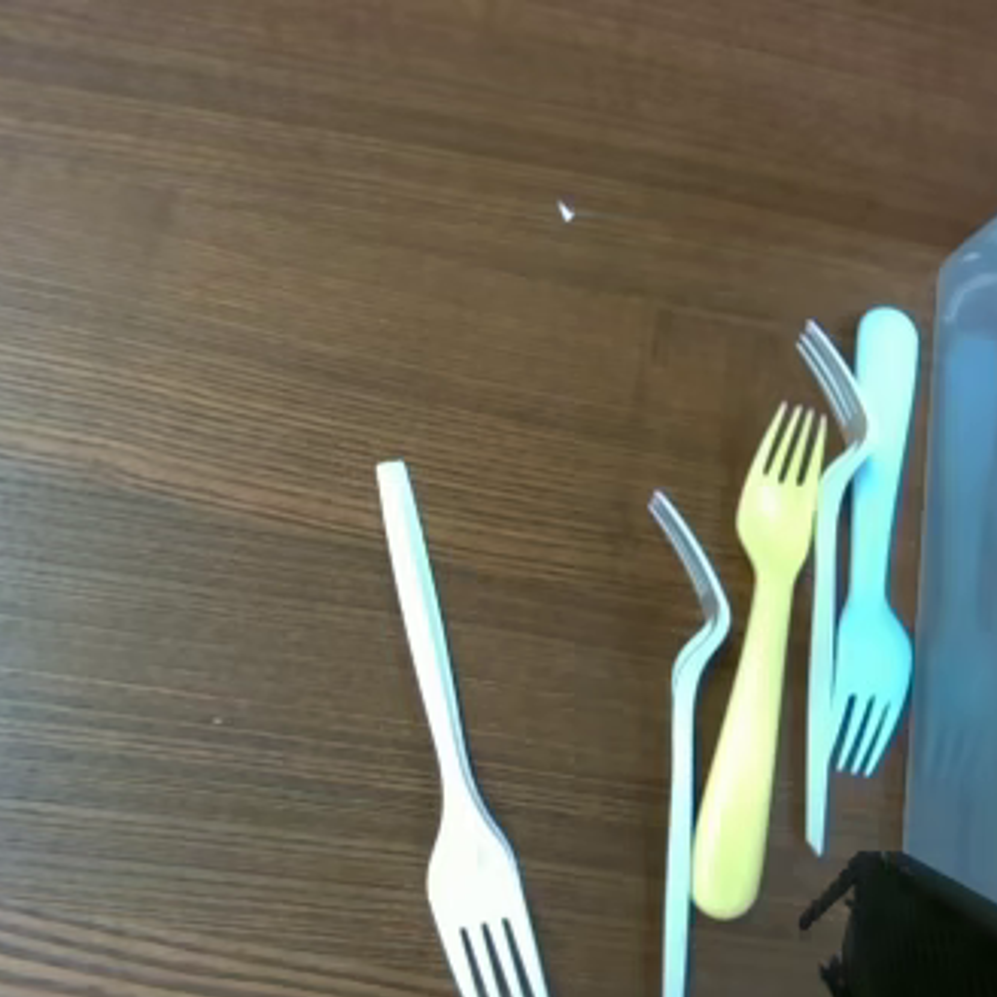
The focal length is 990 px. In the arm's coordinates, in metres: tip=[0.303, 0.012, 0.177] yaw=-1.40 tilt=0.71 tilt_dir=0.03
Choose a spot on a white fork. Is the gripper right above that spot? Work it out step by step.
White fork: at (478, 901)
Spot straight below the gripper: (294, 827)
Gap right in the image ≈ 0.052 m
Gap up in the image ≈ -0.020 m
Image right, in the arm's axes = (cos(yaw), sin(yaw)) = (cos(-1.40), sin(-1.40)) = (0.170, -0.985)
Image up, in the arm's axes = (-sin(yaw), cos(yaw)) = (0.985, 0.170)
Move = gap right * image right + gap up * image up = 0.052 * (0.170, -0.985) + (-0.020) * (0.985, 0.170) = (-0.011, -0.055) m
Goal = tip + move = (0.303, 0.012) + (-0.011, -0.055) = (0.292, -0.043) m
Distance to move = sqrt((-0.011)^2 + (-0.055)^2) = 0.056 m
Lined up (within 0.02 m)? 0.056 >= 0.02, so no
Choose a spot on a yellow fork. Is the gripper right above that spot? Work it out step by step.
Yellow fork: at (782, 484)
Spot straight below the gripper: (294, 827)
Gap right in the image ≈ 0.153 m
Gap up in the image ≈ 0.106 m
Image right, in the arm's axes = (cos(yaw), sin(yaw)) = (cos(-1.40), sin(-1.40)) = (0.170, -0.985)
Image up, in the arm's axes = (-sin(yaw), cos(yaw)) = (0.985, 0.170)
Move = gap right * image right + gap up * image up = 0.153 * (0.170, -0.985) + 0.106 * (0.985, 0.170) = (0.130, -0.133) m
Goal = tip + move = (0.303, 0.012) + (0.130, -0.133) = (0.433, -0.121) m
Distance to move = sqrt(0.130^2 + (-0.133)^2) = 0.186 m
Lined up (within 0.02 m)? 0.186 >= 0.02, so no
